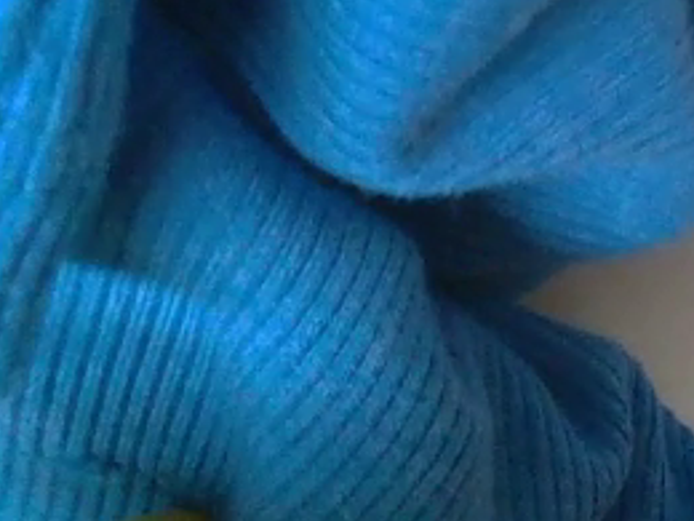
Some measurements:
| viewer distance to pixel x=460, y=25 | 0.06 m |
| pixel x=270, y=460 depth value | 0.08 m |
| pixel x=351, y=166 depth | 0.07 m |
| lens-to-pixel x=238, y=463 distance | 0.08 m |
| closer to camera (pixel x=503, y=367 vs pixel x=1, y=260) | pixel x=1, y=260 |
| pixel x=465, y=378 distance from lens | 0.08 m |
| point-to-point distance pixel x=460, y=25–pixel x=238, y=463 | 0.04 m |
